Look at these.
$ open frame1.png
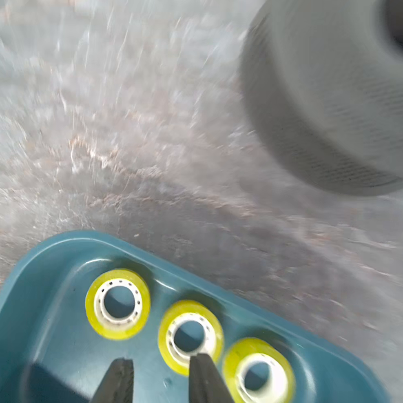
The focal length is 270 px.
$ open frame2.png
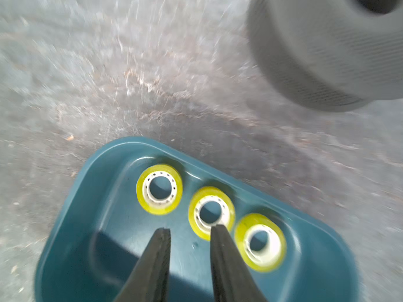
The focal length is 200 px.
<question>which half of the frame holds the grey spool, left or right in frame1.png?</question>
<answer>right</answer>
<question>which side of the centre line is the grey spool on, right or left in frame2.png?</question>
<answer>right</answer>
